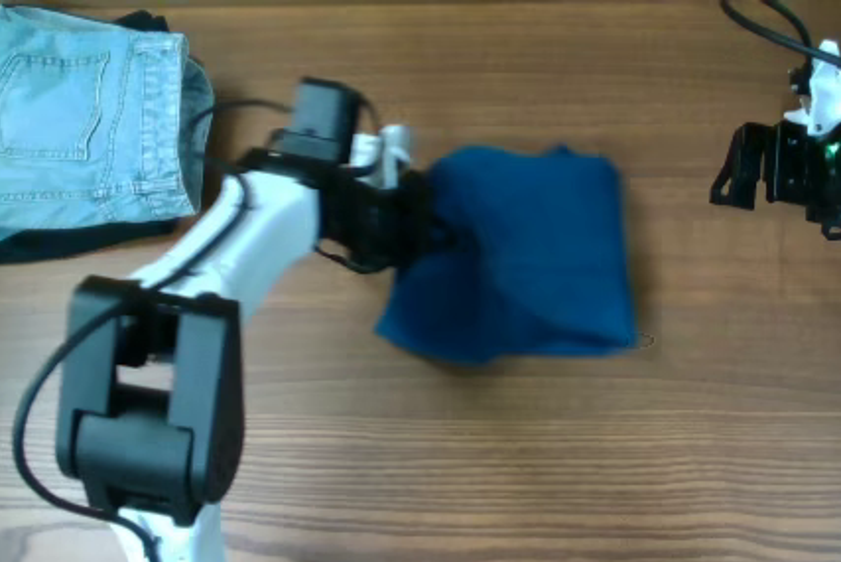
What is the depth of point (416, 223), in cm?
81.3
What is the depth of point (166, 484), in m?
0.516
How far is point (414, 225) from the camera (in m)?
0.814
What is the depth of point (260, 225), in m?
0.602
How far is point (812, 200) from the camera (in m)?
0.713
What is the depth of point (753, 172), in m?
0.725
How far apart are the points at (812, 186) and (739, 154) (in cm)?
6.2
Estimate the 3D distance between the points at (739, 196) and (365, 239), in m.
0.324
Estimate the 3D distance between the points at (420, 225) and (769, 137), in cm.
30.4
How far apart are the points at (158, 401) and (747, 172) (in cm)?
48.3
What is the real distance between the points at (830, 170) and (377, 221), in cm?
37.7
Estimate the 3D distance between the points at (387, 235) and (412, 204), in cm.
3.7
